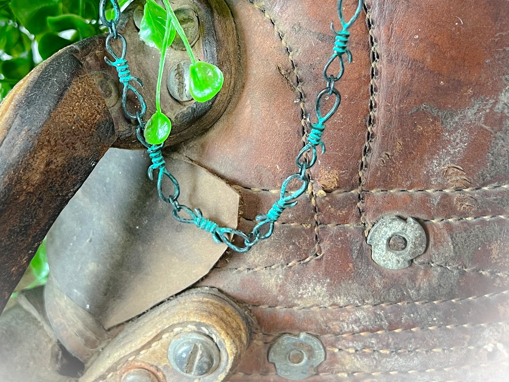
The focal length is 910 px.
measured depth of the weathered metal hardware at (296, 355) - 0.267 m.
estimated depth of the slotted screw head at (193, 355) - 0.253 m.
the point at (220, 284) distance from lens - 0.265 m.
